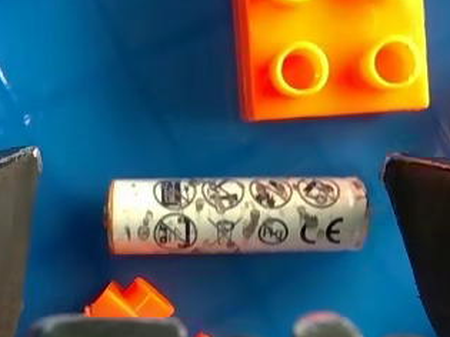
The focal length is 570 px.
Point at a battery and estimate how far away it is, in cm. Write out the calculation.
Location: (237, 214)
Edges: (107, 217), (367, 212)
Apparent size = √((367 - 107)² + (217 - 212)²) = 260 px
Real size ≈ 4.5 cm
Depth = focal length · real size / apparent size = 570 · 4.5 / 260 = 9.9 cm
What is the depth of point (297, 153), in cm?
11.2
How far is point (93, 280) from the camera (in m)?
0.110
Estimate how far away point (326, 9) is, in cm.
8.7
